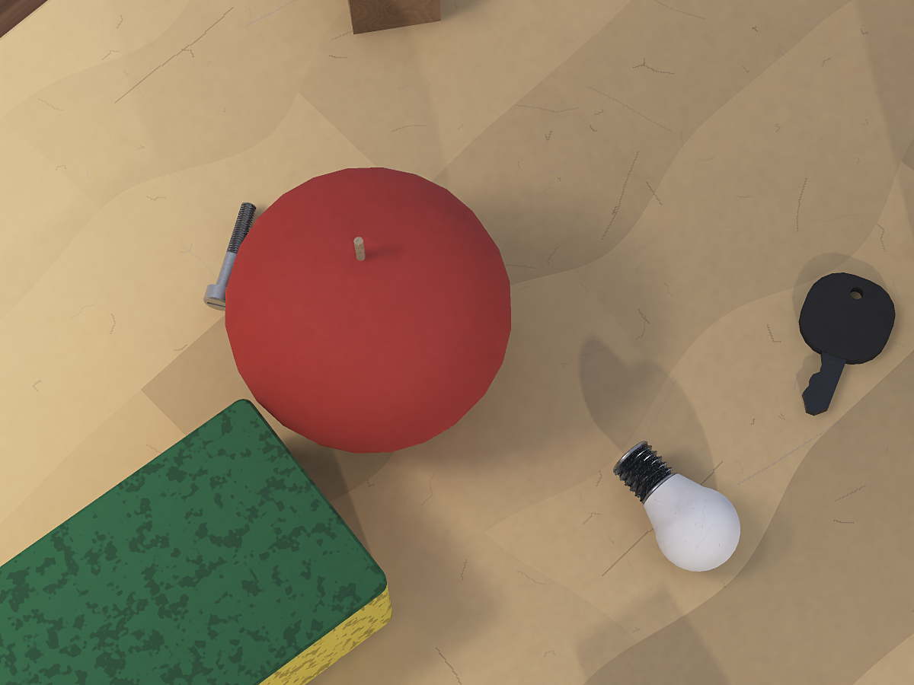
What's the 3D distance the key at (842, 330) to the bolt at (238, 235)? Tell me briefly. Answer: Best guess: 7.4 in.
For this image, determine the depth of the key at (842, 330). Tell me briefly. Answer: About 25.0 in.
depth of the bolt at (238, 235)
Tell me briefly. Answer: Somewhere near 25.5 in.
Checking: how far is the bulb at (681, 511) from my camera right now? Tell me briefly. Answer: Its depth is about 23.4 in.
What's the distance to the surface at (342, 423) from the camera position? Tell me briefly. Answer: The camera is 22.8 in from the surface at (342, 423).
